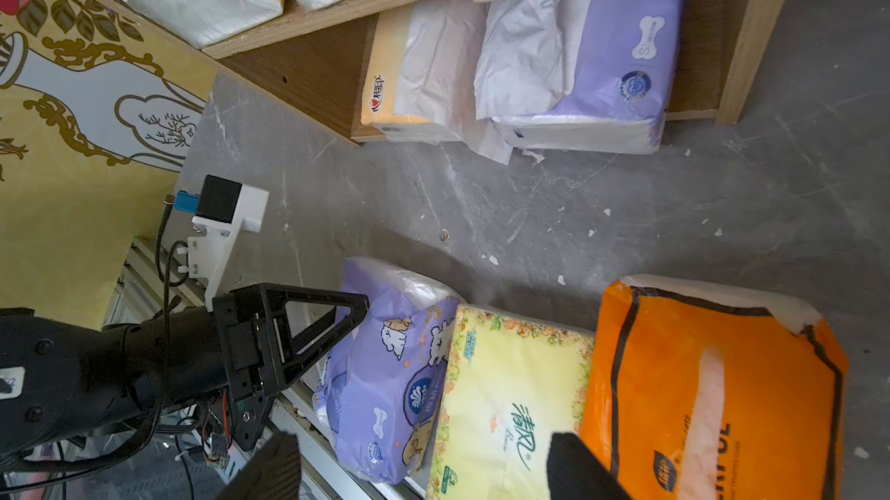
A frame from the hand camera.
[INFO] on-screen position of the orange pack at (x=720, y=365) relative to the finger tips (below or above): above
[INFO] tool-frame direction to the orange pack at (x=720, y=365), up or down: down
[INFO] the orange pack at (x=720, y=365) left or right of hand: right
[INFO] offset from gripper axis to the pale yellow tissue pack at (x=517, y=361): 61 mm to the right and 85 mm down
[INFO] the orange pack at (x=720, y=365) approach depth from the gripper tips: 67 mm
